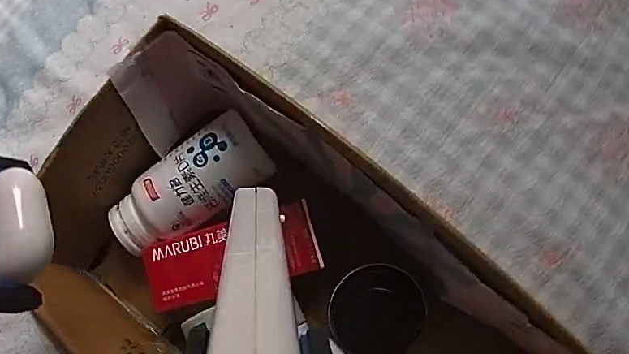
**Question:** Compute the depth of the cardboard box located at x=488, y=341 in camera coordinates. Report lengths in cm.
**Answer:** 27.6 cm

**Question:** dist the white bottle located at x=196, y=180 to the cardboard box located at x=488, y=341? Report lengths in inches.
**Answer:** 8.0 in

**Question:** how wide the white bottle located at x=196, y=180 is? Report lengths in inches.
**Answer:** 1.8 in

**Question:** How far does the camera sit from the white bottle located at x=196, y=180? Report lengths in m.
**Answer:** 0.290 m

